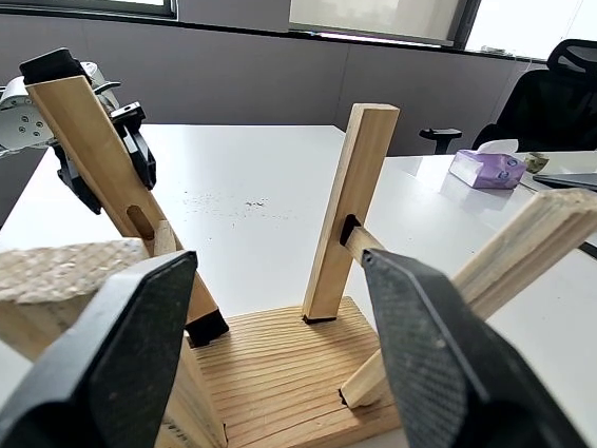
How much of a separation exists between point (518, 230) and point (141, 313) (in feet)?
0.389

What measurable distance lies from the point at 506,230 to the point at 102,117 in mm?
236

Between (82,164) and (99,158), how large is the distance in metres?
0.011

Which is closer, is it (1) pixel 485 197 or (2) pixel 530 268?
(2) pixel 530 268

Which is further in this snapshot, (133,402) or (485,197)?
(485,197)

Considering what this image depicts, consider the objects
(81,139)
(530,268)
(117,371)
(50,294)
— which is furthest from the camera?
(81,139)

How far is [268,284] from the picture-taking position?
1.294 feet

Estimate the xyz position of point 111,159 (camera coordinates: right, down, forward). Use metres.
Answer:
(-0.128, -0.044, 0.219)

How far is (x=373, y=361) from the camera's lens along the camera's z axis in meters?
0.209

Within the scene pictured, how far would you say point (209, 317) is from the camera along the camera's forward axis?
281mm

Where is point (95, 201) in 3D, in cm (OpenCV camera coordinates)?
(-14.5, -1.6, 22.7)

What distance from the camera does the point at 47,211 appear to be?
0.472 meters

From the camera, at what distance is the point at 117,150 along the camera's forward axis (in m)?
0.220

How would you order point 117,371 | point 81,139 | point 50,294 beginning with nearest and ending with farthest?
point 117,371
point 50,294
point 81,139

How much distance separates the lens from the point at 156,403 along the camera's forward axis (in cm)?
7.2

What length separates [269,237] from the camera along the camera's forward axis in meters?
0.477

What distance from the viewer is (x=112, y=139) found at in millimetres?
217

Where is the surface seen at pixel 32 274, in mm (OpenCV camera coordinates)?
(-73, 14, 85)

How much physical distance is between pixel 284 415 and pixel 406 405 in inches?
7.63

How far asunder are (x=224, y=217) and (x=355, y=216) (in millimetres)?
311

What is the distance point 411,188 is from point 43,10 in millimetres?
1211

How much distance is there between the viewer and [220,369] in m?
0.263

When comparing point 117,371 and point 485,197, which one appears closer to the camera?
point 117,371
